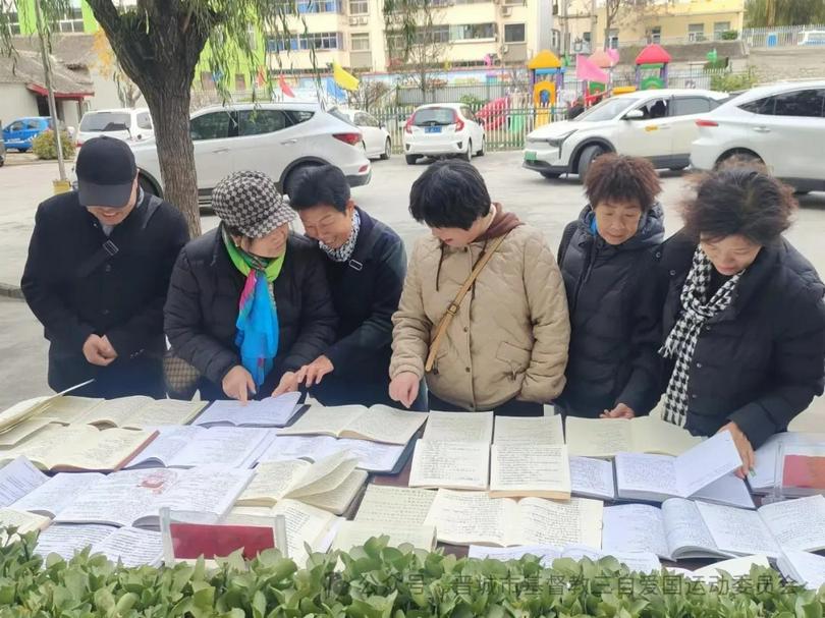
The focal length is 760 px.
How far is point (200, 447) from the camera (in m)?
1.96
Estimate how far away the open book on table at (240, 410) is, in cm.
217.4
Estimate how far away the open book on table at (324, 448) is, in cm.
192.0
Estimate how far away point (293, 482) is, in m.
1.70
